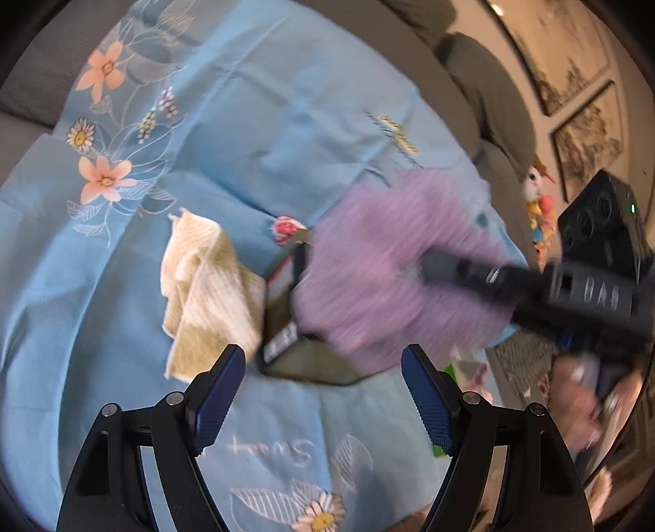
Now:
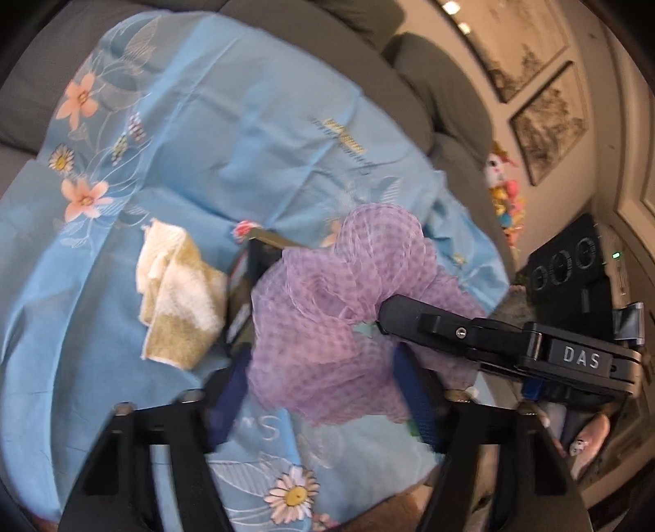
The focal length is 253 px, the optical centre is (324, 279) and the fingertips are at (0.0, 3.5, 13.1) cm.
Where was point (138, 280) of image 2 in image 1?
[163, 280]
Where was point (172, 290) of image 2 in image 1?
[202, 297]
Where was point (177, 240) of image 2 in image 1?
[209, 236]
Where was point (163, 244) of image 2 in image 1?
[194, 240]
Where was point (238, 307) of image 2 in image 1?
[281, 324]
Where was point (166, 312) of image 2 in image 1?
[194, 324]
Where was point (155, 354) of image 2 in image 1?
[180, 372]
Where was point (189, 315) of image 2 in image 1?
[222, 328]
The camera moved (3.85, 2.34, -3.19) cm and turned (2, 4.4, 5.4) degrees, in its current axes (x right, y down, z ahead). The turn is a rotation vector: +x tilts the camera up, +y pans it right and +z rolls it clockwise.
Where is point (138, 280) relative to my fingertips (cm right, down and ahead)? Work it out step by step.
In image 1: (163, 280)
Lens distortion: too large to triangulate
Estimated depth: about 23.1 cm
Right of the camera: about -21.2 cm
Down from the camera: about 0.1 cm
From the fingertips = (right, down, depth) - fingertips = (-21.2, 0.1, 23.1) - (0.0, 3.5, 13.1) = (-21.2, -3.4, 10.0) cm
Between the fingers? no
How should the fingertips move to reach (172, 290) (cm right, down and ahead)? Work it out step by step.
In image 1: (202, 297)
Lens distortion: large, but it mostly cancels out here
Without the rotation = (202, 297) rotated by (-2, -4.4, -5.4) degrees = (179, 320)
Shift in y = 320 - 290 = 30 px
Pixels from centre = 320 - 279 = 41 px
Depth = (focal length * move down - pixels from centre * move ahead) / shift = (253 * 2.34 - 41 * (-3.19)) / 30 = (592.02 - (-130.79)) / 30 = 722.81 / 30 = 24.1 cm
Right of the camera: about -16.8 cm
Down from the camera: about 1.2 cm
From the fingertips = (right, down, depth) - fingertips = (-16.8, 1.2, 24.1) - (0.0, 3.5, 13.1) = (-16.8, -2.3, 11.0) cm
Between the fingers? no
